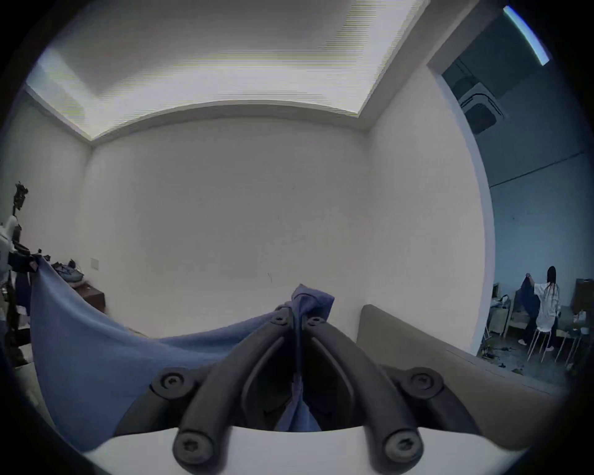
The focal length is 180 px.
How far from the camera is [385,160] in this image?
985 millimetres

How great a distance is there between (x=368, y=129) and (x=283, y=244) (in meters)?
1.18

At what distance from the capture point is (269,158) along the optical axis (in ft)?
3.81

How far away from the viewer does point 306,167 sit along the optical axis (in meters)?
1.19

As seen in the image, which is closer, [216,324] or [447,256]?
[447,256]

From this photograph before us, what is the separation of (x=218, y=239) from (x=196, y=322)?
1.982 ft

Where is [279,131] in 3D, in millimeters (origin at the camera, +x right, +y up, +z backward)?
(-135, 816, -1186)

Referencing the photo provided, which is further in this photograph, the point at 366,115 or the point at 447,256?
the point at 366,115

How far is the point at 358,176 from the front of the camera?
124.2 cm

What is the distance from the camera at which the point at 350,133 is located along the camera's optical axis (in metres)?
1.27

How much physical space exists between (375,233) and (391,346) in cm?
70.3

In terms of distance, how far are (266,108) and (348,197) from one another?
3.064 feet

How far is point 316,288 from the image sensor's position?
44.77 inches

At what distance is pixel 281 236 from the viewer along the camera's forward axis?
113.3 centimetres

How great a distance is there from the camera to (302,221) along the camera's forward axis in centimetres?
115.8

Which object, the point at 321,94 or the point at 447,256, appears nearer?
the point at 447,256

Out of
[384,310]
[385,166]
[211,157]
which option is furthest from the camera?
[211,157]

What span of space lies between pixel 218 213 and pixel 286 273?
1.974ft

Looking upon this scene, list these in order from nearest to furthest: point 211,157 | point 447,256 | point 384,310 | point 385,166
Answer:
point 447,256
point 384,310
point 385,166
point 211,157

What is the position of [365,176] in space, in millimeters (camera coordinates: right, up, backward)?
(531, 481, -1251)

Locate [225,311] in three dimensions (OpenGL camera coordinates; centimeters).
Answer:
(-47.2, -48.6, -104.3)

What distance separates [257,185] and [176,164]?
0.69 metres

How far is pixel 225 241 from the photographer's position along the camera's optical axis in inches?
42.53
